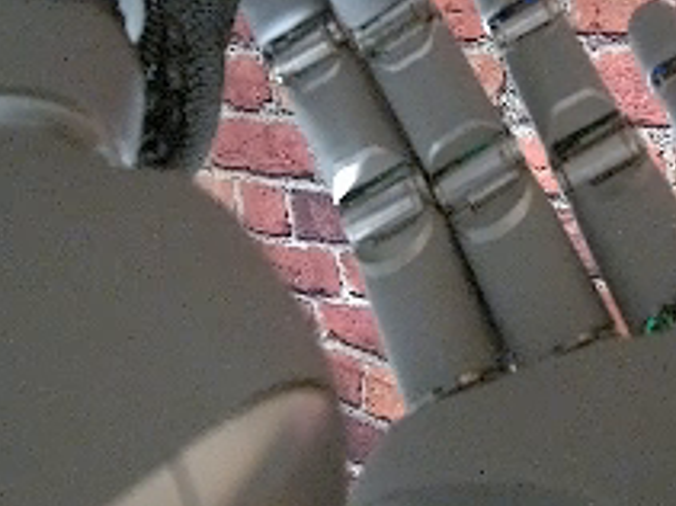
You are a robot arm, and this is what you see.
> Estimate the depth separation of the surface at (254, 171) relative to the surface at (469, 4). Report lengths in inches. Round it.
11 in.
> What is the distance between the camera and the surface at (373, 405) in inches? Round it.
34 in.
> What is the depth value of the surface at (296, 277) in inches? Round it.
34 in.
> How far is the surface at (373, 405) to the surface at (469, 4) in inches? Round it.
18 in.
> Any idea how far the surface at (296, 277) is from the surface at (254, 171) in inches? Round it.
5 in.
